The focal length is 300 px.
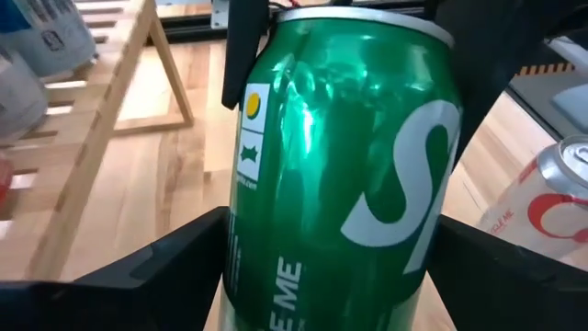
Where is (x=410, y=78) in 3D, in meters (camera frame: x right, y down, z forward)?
(0.025, -0.020, 0.065)

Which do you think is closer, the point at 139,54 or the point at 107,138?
the point at 107,138

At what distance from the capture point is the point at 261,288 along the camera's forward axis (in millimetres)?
76

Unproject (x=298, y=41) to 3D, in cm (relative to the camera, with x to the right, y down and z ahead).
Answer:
(0.0, -3.0, 7.1)

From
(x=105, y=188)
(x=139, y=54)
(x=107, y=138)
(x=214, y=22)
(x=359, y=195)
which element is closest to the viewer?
(x=359, y=195)

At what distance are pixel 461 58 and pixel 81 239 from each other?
35.9 cm

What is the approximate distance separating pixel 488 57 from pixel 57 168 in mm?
182

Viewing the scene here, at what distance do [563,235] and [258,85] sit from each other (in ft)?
0.866

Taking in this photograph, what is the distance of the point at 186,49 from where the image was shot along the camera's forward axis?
1.761 ft

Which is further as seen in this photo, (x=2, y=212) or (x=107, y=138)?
(x=107, y=138)

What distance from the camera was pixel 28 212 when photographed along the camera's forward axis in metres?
0.127

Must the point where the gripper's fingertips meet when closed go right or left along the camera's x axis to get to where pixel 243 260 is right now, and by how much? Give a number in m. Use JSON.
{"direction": "left", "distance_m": 0.024}

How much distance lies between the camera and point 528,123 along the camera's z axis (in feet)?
1.328

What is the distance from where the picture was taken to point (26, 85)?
0.153m

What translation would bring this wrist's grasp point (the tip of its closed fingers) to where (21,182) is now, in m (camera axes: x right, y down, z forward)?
(-0.139, -0.012, 0.028)

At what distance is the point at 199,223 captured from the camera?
8.8 centimetres

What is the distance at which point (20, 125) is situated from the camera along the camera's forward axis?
0.152 meters

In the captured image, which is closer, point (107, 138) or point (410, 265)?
point (410, 265)

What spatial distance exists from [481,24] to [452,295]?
0.076 meters

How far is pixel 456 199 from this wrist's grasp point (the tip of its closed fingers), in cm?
27.3

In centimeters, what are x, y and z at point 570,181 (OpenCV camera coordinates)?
(18.6, 0.9, 20.0)

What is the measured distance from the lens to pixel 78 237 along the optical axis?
30.2 cm

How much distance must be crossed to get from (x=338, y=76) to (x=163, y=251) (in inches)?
2.23

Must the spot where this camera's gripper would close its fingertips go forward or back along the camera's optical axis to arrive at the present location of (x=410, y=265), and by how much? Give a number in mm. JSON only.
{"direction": "back", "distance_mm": 35}

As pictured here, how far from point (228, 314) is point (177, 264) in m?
0.031

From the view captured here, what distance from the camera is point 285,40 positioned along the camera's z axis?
73 millimetres

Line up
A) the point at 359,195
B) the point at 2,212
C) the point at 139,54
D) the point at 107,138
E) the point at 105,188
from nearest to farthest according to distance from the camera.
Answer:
1. the point at 359,195
2. the point at 2,212
3. the point at 107,138
4. the point at 139,54
5. the point at 105,188
